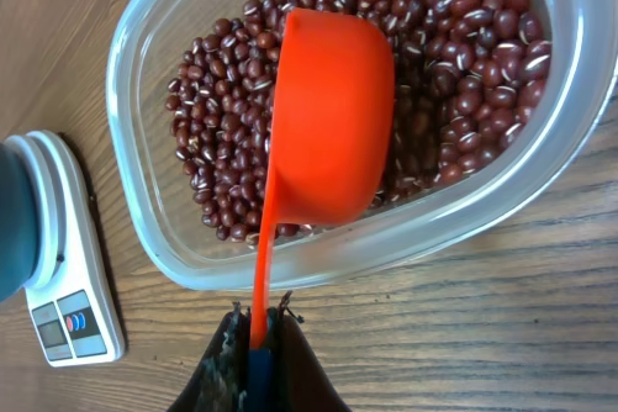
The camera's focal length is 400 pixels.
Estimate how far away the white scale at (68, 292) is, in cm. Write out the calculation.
Physical span ~ 20.7 cm
Edges: (28, 133), (86, 363)
Span in pixels = sqrt((86 - 28)**2 + (363 - 133)**2) = 237 px
Depth = focal length * physical span / span in pixels = 400 * 20.7 / 237 = 34.9 cm
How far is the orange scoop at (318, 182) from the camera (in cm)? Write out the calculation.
Physical span ~ 2.9 cm
Edges: (268, 177), (375, 189)
Span in pixels = sqrt((375 - 268)**2 + (189 - 177)**2) = 108 px
Depth = focal length * physical span / span in pixels = 400 * 2.9 / 108 = 10.7 cm
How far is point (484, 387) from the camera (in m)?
0.149
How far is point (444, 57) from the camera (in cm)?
12.2
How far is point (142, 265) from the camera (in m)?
0.302
